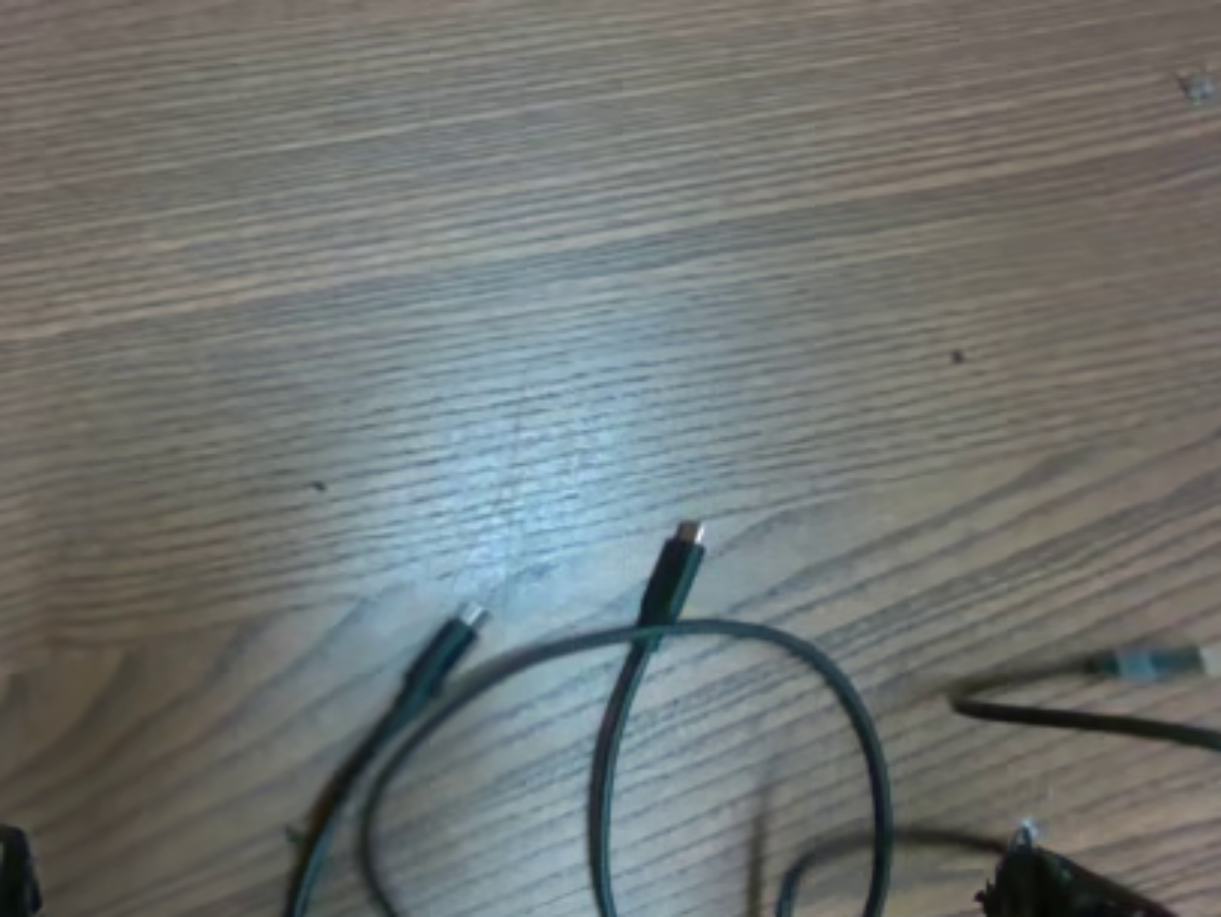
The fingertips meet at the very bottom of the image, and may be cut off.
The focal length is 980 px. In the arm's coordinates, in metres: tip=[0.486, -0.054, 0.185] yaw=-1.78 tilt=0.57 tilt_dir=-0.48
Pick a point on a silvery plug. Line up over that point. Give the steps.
Silvery plug: at (1156, 659)
Spot straight below the gripper: (414, 715)
Gap right in the picture ≈ 0.244 m
Gap up in the picture ≈ 0.017 m
Picture right, in the arm's axes = (cos(yaw), sin(yaw)) = (cos(-1.78), sin(-1.78)) = (-0.208, -0.978)
Picture up, in the arm's axes = (-sin(yaw), cos(yaw)) = (0.978, -0.208)
Move = gap right * picture right + gap up * picture up = 0.244 * (-0.208, -0.978) + 0.017 * (0.978, -0.208) = (-0.034, -0.242) m
New position = tip + move = (0.486, -0.054) + (-0.034, -0.242) = (0.452, -0.296) m
Length of the move = sqrt((-0.034)^2 + (-0.242)^2) = 0.244 m
Lined up before the move (within 0.02 m)? 0.244 >= 0.02, so no
